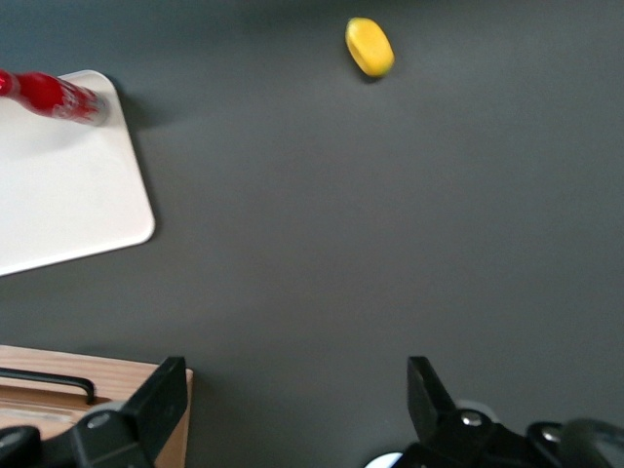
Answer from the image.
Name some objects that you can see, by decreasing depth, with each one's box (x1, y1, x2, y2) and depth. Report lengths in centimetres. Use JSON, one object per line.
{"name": "white tray", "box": [0, 70, 155, 276], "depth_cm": 57.8}
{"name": "yellow mango", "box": [345, 18, 395, 78], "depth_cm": 52.5}
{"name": "red bottle", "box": [0, 69, 107, 125], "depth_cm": 43.3}

